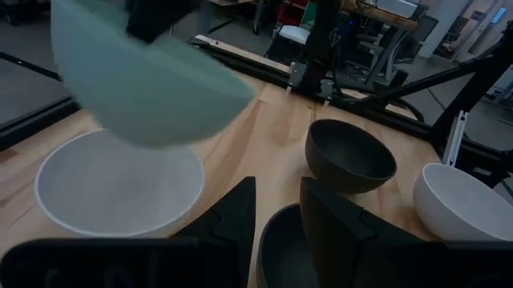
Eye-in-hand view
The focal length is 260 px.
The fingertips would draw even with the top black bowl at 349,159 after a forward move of 13.6 inches.
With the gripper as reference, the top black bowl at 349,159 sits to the right.
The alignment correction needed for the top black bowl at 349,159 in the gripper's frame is 6.2 inches to the right and 5.1 inches down.
